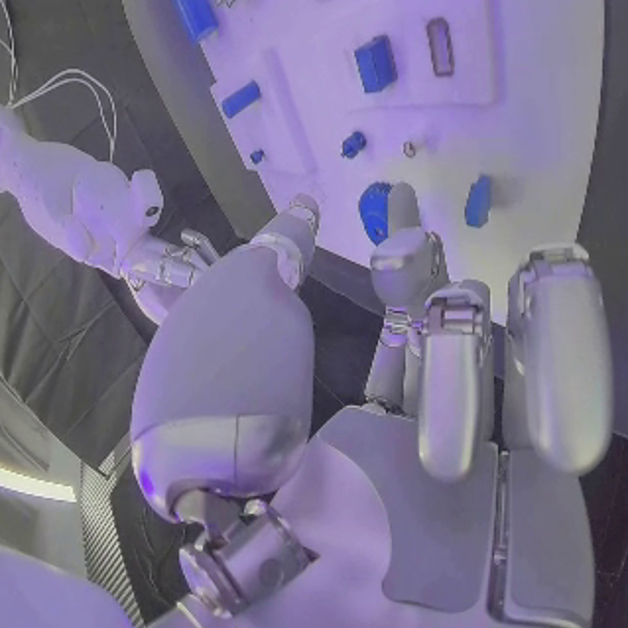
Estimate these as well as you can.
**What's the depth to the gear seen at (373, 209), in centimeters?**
20.7 centimeters.

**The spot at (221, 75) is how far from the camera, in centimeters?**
26.6 centimeters.

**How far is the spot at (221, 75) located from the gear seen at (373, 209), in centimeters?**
23.9 centimeters.

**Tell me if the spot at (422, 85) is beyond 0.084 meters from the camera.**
Yes.

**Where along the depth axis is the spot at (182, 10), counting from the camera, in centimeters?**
18.1 centimeters.

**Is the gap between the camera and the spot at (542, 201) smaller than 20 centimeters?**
Yes.

